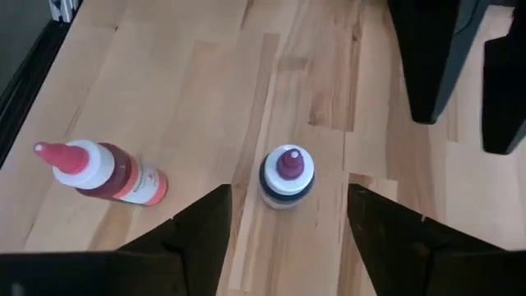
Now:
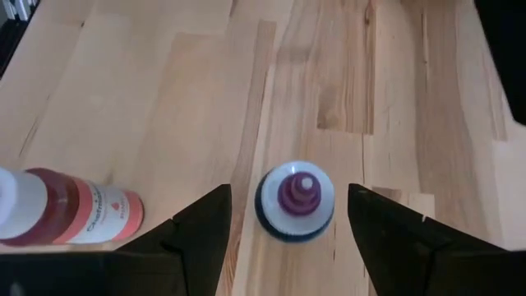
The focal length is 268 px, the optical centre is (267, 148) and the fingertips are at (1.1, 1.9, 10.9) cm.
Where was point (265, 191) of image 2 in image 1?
[265, 166]
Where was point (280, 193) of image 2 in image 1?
[275, 163]
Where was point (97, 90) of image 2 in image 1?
[129, 85]
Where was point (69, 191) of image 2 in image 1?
[126, 162]
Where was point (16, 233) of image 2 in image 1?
[93, 186]
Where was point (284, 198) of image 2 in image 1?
[278, 166]
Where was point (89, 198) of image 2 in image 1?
[137, 167]
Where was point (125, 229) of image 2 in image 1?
[155, 195]
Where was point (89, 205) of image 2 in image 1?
[137, 172]
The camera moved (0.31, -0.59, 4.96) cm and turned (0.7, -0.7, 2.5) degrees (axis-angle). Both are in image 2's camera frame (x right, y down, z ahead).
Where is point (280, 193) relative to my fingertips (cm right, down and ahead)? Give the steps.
Same point in image 1: (275, 163)
Lens distortion: small
With the camera's turn undone = (275, 163) rotated by (-0.7, 0.7, -2.5) degrees = (279, 166)
Parallax in y = 166 - 193 = -27 px
Pixels from centre = 166 - 148 = 18 px
Depth = (focal length * move down - pixels from centre * move ahead) / parallax = (268 * (-0.59) - 18 * 4.96) / (-27) = (-158.12 - 89.28) / (-27) = -247.4 / (-27) = 9.2 cm
Right of the camera = (x - centre x) * depth / focal length = (280 - 267) * 9.2 / 268 = 0.4 cm
Down from the camera = (y - centre y) * depth / focal length = (193 - 148) * 9.2 / 268 = 1.5 cm
From the fingertips = (right, down, depth) - fingertips = (0.4, 1.5, 9.2) - (1.1, 1.9, 10.9) = (-0.7, -0.4, -1.7) cm
Between the fingers? yes
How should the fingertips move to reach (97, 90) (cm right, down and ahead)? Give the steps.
Same point in image 1: (129, 85)
Lens distortion: small
With the camera's turn undone = (129, 85) rotated by (-0.7, 0.7, -2.5) degrees = (131, 95)
Parallax in x = 131 - 97 = 34 px
Pixels from centre = 131 - 267 = -136 px
Depth = (focal length * move right - pixels from centre * move ahead) / parallax = (268 * 0.31 - (-136) * 4.96) / 34 = (83.08 - (-674.56)) / 34 = 757.64 / 34 = 22.3 cm
Right of the camera ~ -14.4 cm
Down from the camera ~ -5.0 cm
From the fingertips = (right, down, depth) - fingertips = (-14.4, -5.0, 22.3) - (1.1, 1.9, 10.9) = (-15.5, -6.9, 11.4) cm
Between the fingers? no
